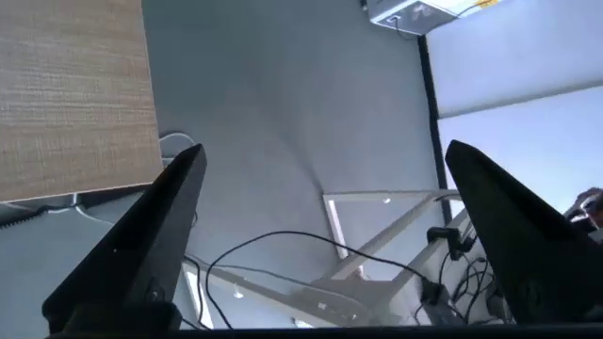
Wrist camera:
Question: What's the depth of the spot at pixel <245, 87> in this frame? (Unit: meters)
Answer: 1.218

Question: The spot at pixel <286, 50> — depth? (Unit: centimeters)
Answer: 137.1

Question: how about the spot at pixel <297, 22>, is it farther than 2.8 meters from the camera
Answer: nope

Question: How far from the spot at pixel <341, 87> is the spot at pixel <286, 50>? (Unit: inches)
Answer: 14.7

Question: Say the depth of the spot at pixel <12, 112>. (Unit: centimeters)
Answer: 24.2

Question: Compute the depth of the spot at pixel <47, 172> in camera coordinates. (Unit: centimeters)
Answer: 25.5

